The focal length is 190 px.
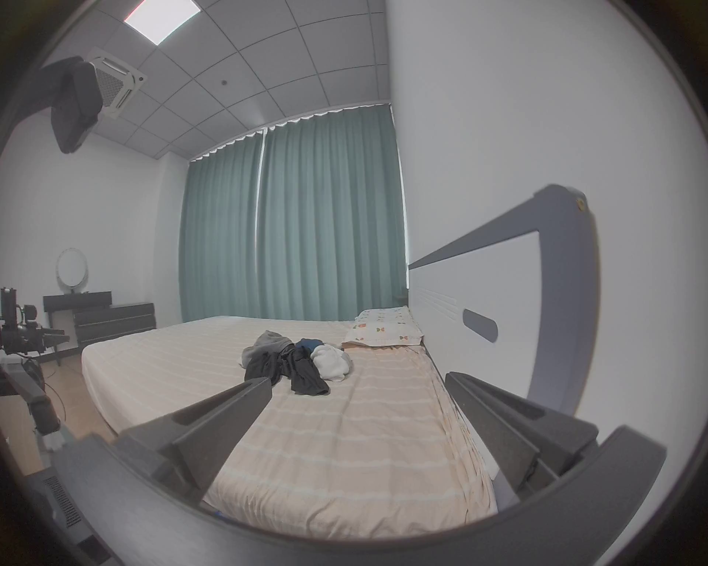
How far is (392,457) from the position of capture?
30.2 cm

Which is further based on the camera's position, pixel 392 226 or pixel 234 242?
pixel 234 242

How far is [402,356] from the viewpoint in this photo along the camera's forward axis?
83.3 centimetres

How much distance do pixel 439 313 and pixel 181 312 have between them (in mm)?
3534

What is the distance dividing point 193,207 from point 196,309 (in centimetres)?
157.3

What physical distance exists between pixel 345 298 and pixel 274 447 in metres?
1.66

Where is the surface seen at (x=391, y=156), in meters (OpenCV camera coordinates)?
(0.410, -1.386, 1.823)

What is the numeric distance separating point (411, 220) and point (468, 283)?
42.06 inches

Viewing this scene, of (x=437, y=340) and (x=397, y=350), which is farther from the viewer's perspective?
(x=397, y=350)

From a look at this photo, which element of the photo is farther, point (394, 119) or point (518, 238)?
point (394, 119)

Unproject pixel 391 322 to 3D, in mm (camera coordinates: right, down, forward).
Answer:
(214, 220, 1061)

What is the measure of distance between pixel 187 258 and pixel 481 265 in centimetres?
344.1

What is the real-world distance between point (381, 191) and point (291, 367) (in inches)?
71.84

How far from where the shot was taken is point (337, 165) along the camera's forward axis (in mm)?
1917

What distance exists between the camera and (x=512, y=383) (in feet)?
0.68

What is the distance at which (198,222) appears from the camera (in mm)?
2267

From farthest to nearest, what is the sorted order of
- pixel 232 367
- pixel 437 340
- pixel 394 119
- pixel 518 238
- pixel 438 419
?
pixel 394 119, pixel 232 367, pixel 437 340, pixel 438 419, pixel 518 238

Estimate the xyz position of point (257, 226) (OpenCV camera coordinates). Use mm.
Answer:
(-1146, -684, 2096)

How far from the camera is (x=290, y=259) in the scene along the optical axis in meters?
2.04

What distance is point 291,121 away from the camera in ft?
6.51

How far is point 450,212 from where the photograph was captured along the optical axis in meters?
0.48

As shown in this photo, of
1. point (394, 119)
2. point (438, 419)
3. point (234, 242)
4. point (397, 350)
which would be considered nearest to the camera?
point (438, 419)

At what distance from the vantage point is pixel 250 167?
209.5cm
